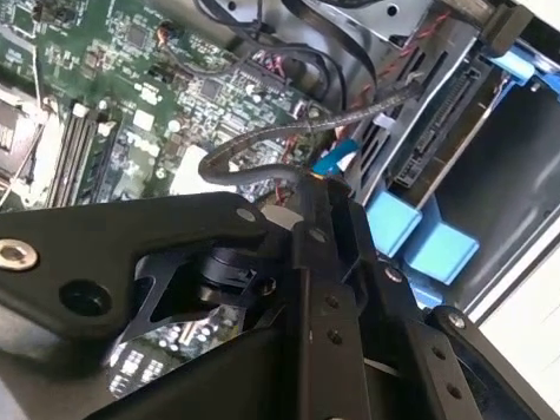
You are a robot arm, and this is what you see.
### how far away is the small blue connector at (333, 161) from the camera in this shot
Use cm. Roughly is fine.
Roughly 25cm.

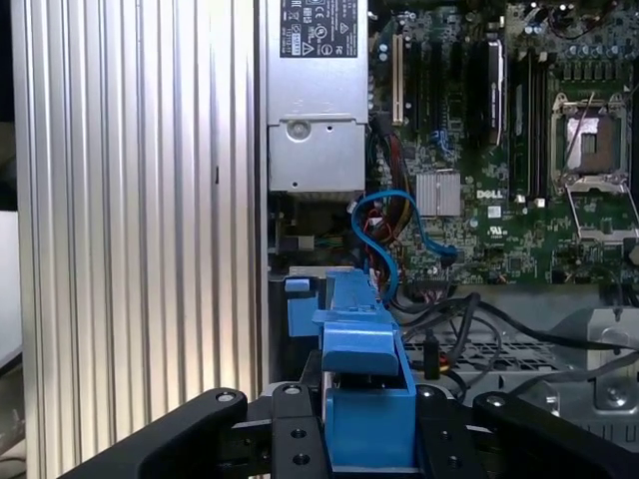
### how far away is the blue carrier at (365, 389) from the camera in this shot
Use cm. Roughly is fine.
Roughly 11cm.

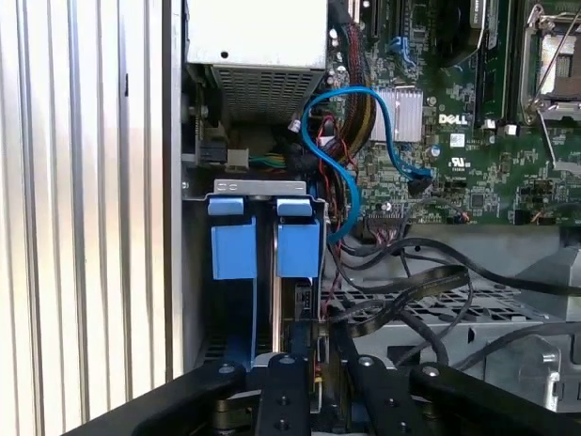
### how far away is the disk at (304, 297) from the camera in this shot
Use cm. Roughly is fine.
Roughly 19cm.

